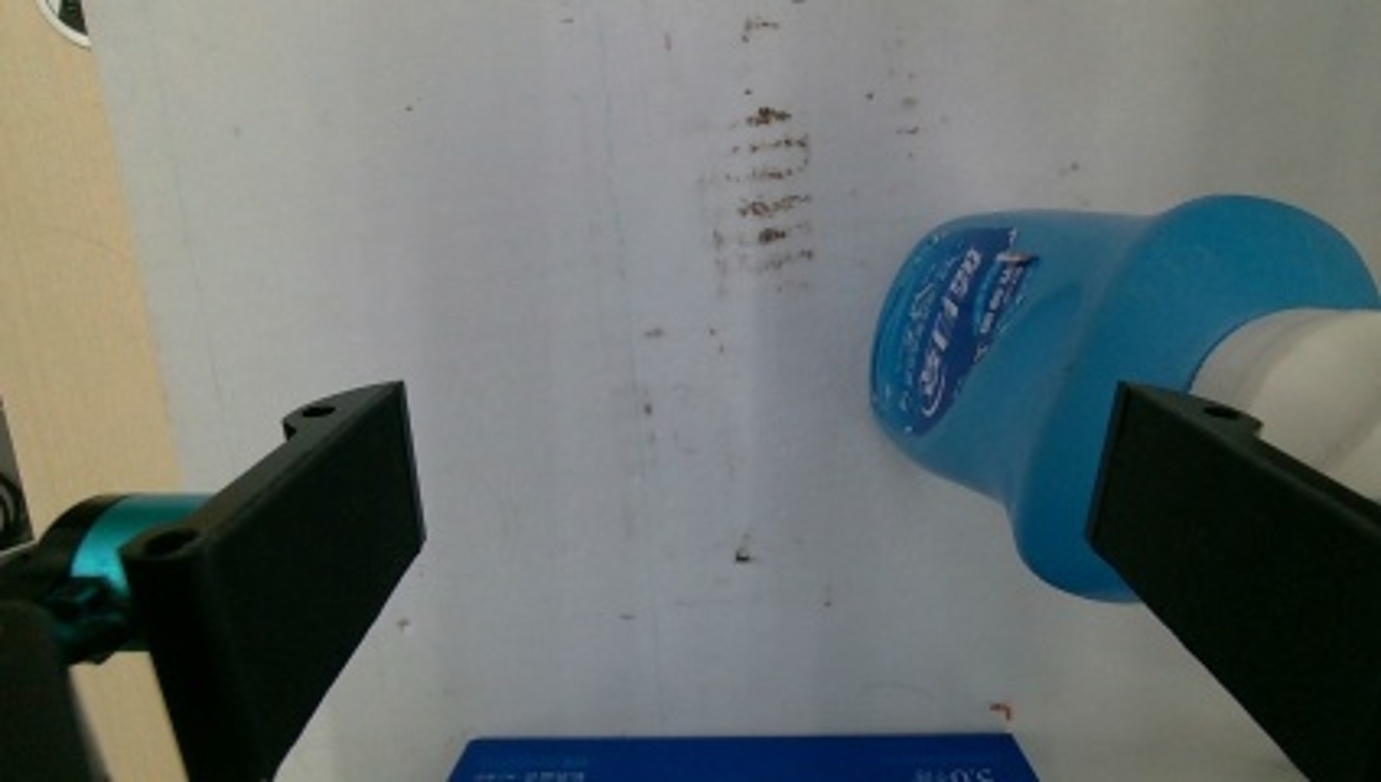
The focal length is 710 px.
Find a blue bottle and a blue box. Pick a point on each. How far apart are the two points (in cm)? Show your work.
Blue bottle: at (1047, 304), depth: about 15.6 cm
Blue box: at (851, 751), depth: about 30.8 cm
Offset across the image: about 17.7 cm
Depth offset = 30.8 - 15.6 = 15.2 cm
Straight-line distance = sqrt(offset across the image^2 + depth offset^2) = sqrt(17.7^2 + 15.2^2) = 23.3 cm
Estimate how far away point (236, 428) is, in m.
0.304
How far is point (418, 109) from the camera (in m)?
0.279
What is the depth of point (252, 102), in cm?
28.1
